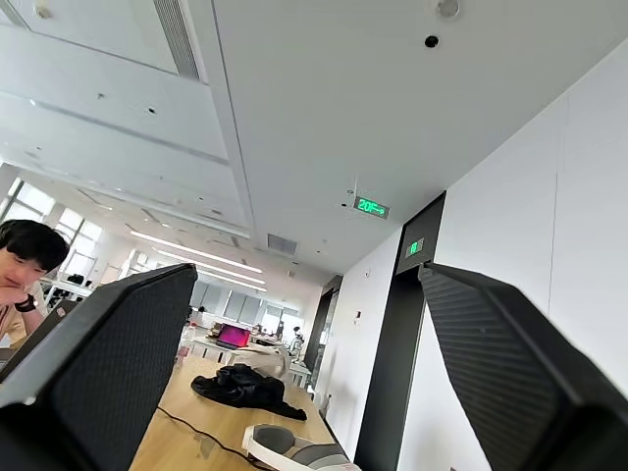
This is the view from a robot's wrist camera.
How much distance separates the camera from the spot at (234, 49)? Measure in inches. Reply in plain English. The camera sees the spot at (234, 49) at a depth of 70.6 inches.
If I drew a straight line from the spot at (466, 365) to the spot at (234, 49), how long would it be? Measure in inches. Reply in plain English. Going straight from the spot at (466, 365) to the spot at (234, 49) covers 86.1 inches.
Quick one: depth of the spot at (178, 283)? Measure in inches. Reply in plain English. The photo places the spot at (178, 283) at a depth of 3.6 inches.
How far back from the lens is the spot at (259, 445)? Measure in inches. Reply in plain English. Looking through the camera, the spot at (259, 445) is about 25.2 inches away.
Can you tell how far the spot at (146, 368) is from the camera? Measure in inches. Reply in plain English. The camera is separated from the spot at (146, 368) by 3.0 inches.
